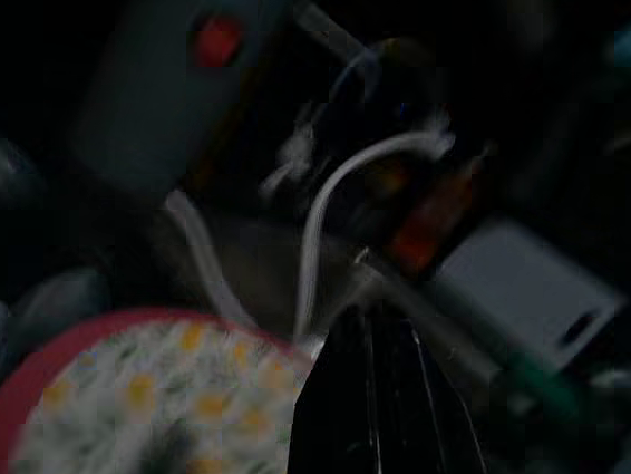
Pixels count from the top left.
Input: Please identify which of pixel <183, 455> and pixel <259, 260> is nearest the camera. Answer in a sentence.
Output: It's pixel <183, 455>.
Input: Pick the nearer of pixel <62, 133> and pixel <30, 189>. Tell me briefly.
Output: Pixel <30, 189>.
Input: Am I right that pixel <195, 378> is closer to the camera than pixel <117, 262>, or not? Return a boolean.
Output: True
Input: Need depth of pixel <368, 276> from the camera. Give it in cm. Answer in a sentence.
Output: That's 74.7 centimeters.
